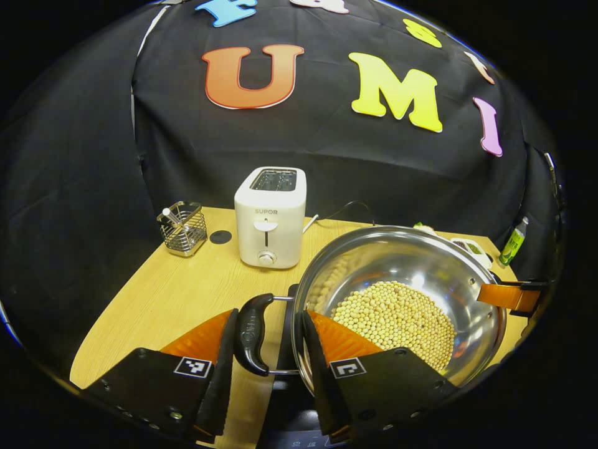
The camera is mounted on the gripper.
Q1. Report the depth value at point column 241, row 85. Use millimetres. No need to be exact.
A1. 423 mm

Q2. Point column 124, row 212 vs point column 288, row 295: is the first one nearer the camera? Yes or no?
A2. no

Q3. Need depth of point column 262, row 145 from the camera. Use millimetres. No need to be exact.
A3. 538 mm

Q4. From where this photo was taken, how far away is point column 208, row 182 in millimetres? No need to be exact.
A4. 573 mm

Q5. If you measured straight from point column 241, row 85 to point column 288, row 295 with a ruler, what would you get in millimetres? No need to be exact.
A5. 613 mm

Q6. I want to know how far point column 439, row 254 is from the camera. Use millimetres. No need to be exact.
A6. 234 mm

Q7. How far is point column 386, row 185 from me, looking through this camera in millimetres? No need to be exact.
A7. 615 mm

